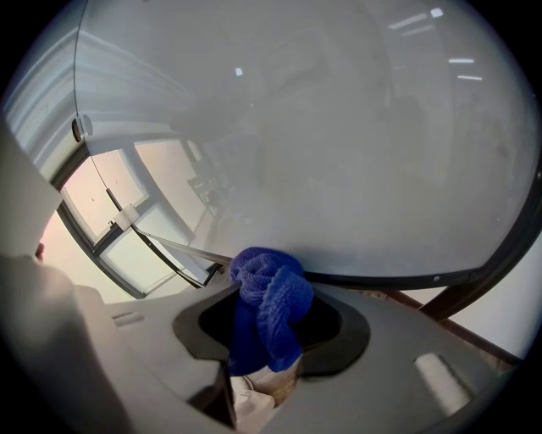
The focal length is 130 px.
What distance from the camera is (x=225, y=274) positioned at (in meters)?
1.25

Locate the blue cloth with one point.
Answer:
(269, 292)

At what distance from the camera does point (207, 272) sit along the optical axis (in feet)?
3.98
